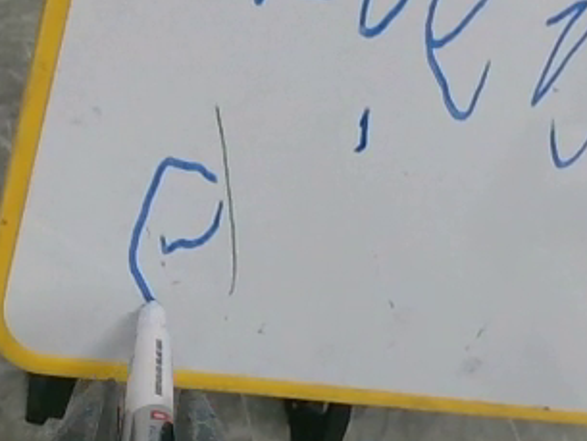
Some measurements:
### i need the depth for the spot at column 60, row 251
Roughly is fine.
About 0.19m.

### Tell me: the spot at column 335, row 274 or the spot at column 478, row 339, which is nearer the camera?
The spot at column 335, row 274.

### What distance is the spot at column 20, row 245 from the camera at? Roughly is fine.
About 0.18m.

### So how far away from us is the spot at column 179, row 14 in this picture? Roughly is fine.
About 0.19m.

### Q: distance between the spot at column 20, row 245 and the spot at column 478, row 339? Roughly is fine.
About 0.16m.

